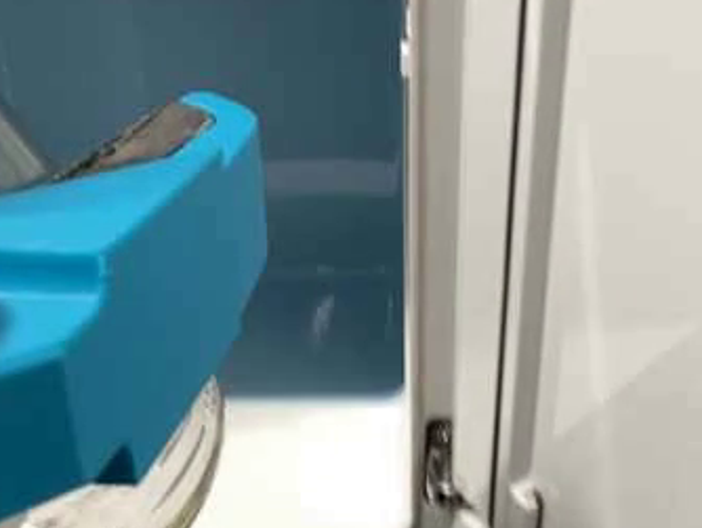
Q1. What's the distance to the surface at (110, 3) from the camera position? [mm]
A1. about 448mm

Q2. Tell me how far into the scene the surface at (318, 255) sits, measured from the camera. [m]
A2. about 0.492m

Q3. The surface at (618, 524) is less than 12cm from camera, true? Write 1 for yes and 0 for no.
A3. 0

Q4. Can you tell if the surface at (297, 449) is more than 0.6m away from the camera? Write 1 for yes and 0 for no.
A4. 0

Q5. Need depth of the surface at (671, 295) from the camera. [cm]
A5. about 17.9cm

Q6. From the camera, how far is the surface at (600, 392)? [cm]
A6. about 20.8cm

